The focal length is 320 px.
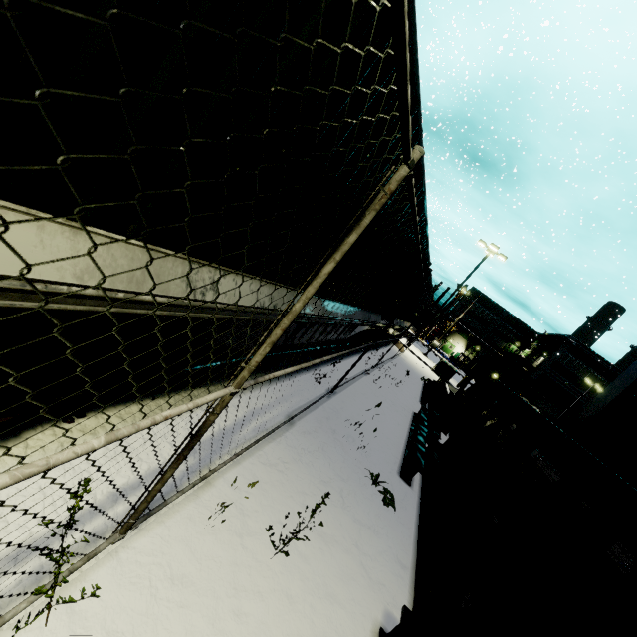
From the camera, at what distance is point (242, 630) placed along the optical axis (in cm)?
230

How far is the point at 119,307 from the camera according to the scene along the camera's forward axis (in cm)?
185

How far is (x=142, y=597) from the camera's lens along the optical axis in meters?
2.09

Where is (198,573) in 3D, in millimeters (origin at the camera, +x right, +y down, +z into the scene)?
(-911, 1940, 2420)

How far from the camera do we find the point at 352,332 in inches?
341

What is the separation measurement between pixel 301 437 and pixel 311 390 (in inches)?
56.0

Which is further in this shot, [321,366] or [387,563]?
[321,366]

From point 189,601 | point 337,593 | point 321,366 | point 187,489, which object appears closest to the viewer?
point 189,601

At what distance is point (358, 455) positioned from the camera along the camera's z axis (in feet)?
18.5

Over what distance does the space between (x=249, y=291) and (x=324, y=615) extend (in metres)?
2.97

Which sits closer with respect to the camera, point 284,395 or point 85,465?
point 85,465

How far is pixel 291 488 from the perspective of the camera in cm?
385

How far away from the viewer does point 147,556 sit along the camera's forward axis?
229cm

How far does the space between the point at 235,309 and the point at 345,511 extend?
3.13m

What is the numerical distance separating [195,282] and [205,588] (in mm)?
2275

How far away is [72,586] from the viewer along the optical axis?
6.30ft

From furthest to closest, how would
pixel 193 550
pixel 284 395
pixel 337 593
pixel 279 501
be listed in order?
pixel 284 395, pixel 279 501, pixel 337 593, pixel 193 550

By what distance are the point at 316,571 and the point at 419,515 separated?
2919 mm

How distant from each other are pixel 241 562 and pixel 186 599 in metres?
0.55

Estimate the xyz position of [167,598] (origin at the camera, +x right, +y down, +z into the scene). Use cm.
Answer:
(-103, 191, 217)

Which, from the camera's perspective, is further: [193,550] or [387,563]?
[387,563]

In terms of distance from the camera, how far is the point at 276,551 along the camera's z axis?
3.01 m

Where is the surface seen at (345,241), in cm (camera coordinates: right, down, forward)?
(15, -41, 171)
